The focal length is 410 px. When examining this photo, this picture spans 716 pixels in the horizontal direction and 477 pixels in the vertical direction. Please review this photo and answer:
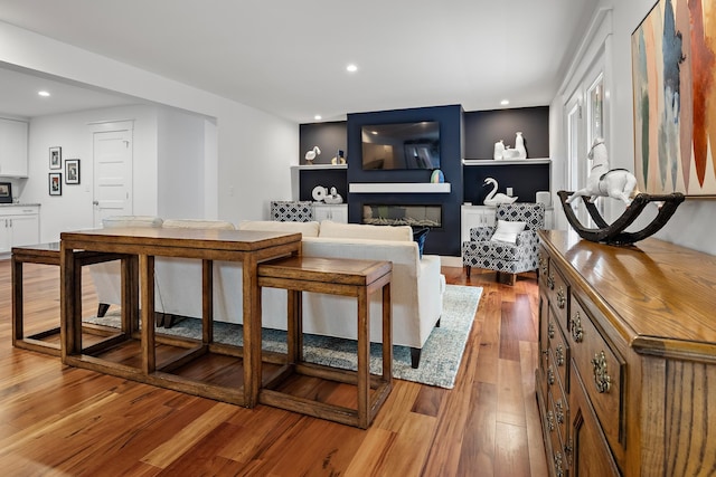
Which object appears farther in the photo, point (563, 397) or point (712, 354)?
point (563, 397)

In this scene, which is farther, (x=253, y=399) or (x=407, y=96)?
(x=407, y=96)

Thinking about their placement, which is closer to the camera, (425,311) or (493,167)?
(425,311)

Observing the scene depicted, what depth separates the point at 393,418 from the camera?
1.84 meters

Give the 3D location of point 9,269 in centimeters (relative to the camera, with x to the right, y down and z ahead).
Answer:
(-486, 44, 568)

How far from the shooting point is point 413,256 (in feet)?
7.39

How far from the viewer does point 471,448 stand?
1616 millimetres

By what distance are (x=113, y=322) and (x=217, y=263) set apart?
1278 mm

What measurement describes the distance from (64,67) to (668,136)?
4463 mm

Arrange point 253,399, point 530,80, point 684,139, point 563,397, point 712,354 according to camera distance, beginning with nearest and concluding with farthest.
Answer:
point 712,354 → point 563,397 → point 684,139 → point 253,399 → point 530,80

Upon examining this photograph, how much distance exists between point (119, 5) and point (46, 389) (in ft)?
8.49

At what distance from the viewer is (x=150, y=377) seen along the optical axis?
2158 mm

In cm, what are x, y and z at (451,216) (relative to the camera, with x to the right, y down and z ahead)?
(142, -34, 617)

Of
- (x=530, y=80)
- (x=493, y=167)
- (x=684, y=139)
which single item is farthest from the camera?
(x=493, y=167)

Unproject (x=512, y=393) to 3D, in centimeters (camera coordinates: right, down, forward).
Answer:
(79, 79, 206)

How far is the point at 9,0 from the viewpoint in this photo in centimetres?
287

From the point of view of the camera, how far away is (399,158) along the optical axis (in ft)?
20.6

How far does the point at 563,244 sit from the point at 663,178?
0.54 meters

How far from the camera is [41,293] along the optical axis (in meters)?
4.18

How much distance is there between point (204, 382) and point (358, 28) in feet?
9.34

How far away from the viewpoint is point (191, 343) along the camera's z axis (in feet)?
8.84

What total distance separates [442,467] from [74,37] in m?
4.24

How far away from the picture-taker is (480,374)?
2297 millimetres
